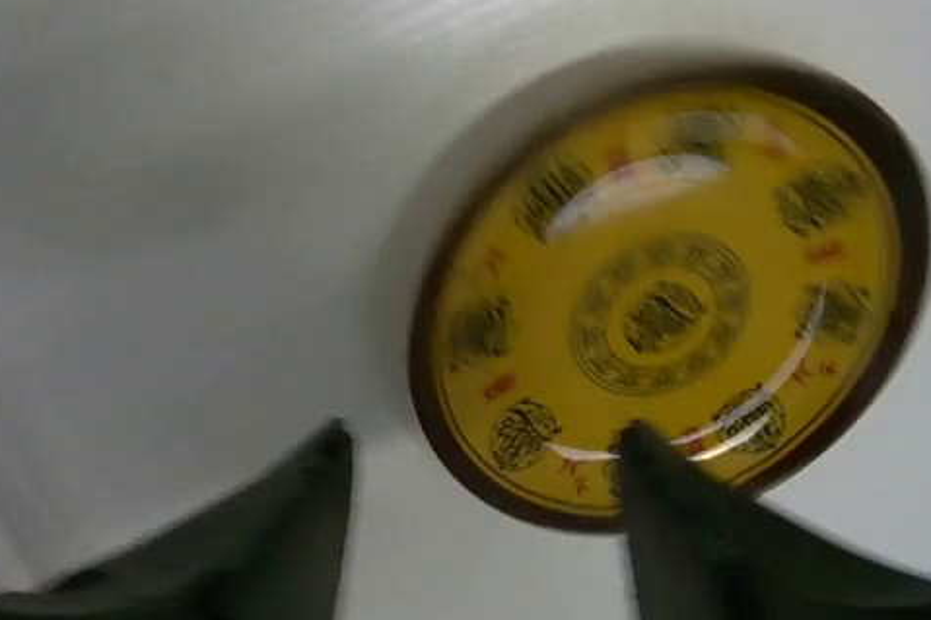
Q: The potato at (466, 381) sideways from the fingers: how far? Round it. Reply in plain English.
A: The camera can't see the potato from here.
